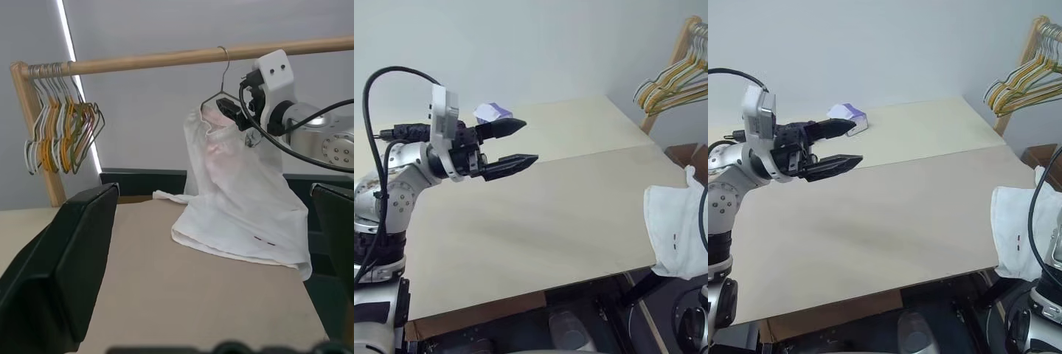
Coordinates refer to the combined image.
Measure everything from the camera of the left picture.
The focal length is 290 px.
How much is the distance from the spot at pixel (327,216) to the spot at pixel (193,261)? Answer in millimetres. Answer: 402 millimetres
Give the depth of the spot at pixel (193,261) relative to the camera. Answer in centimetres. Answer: 47.5 centimetres
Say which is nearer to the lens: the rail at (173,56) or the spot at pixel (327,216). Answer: the spot at pixel (327,216)
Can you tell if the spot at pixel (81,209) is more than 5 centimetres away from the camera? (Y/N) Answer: Y
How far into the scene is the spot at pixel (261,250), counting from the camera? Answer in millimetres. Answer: 476 millimetres
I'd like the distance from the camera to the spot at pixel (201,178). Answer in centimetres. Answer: 61.0 centimetres
